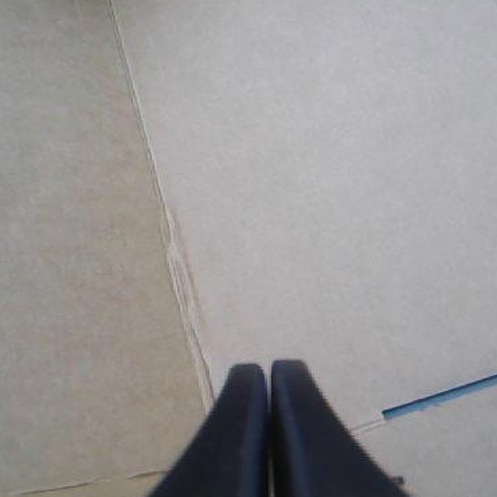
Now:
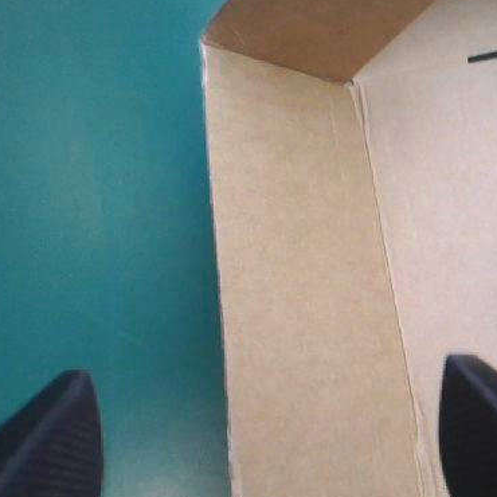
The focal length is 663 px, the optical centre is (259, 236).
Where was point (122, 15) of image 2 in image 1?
out of view
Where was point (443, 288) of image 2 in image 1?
[190, 106]
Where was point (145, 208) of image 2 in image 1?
out of view
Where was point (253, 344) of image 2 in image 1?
out of view
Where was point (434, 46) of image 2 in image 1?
out of view
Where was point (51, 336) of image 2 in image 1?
out of view
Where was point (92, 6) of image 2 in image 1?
out of view
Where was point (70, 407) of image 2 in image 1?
on the gripper
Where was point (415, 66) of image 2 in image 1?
out of view
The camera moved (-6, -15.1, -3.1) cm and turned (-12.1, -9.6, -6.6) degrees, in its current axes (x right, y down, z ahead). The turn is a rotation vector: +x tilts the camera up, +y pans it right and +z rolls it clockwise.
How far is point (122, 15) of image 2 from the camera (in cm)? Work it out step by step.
Same point in image 1: out of view, so can't triangulate
Estimated depth ≈ 41.8 cm
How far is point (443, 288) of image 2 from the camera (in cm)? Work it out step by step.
Same point in image 1: (190, 106)
Lens distortion: small
Without the rotation = (190, 106) rotated by (12.1, 9.6, 6.6) degrees = (326, -49)
Parallax in y = -49 - 288 = -337 px
Pixels from centre = -49 - 236 = -285 px
Depth = (focal length × move down - pixels from centre × move ahead) / parallax = (663 × (-15.1) - (-285) × (-3.1)) / (-337) = (-10011.3 - 883.5) / (-337) = -10894.8 / (-337) = 32.3 cm
